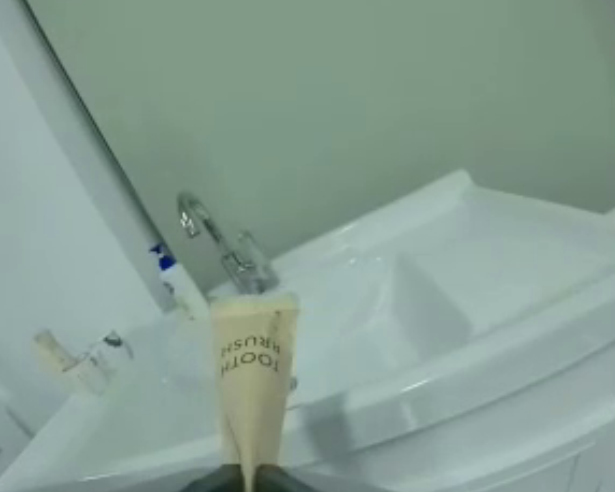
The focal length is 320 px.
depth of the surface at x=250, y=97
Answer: 78.0 centimeters
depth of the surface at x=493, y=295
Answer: 33.6 centimeters
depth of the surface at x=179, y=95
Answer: 77.7 centimeters
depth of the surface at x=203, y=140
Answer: 80.5 centimeters
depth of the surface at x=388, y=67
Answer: 76.0 centimeters
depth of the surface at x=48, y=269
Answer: 72.8 centimeters
